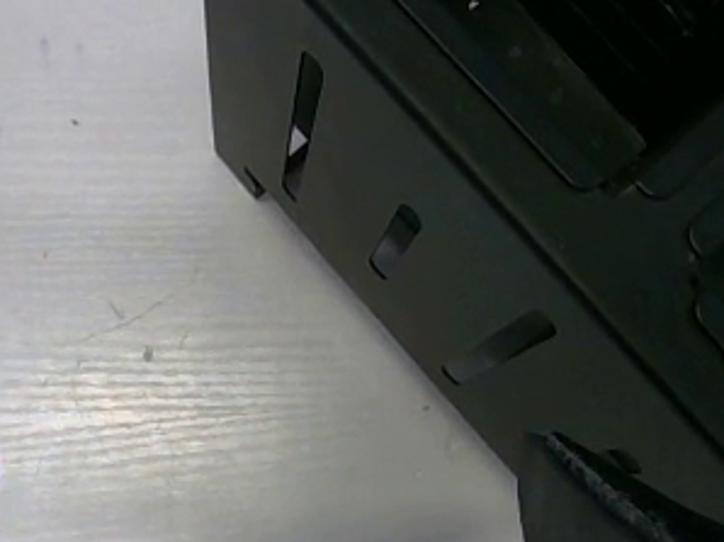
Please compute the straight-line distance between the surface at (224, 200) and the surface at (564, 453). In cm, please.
17.3 cm

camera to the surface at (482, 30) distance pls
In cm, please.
28.2 cm

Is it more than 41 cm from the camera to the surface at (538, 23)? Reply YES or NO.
NO

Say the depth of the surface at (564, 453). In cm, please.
13.1 cm

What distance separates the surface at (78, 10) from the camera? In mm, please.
290 mm

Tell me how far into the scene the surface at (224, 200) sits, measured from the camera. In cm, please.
28.3 cm

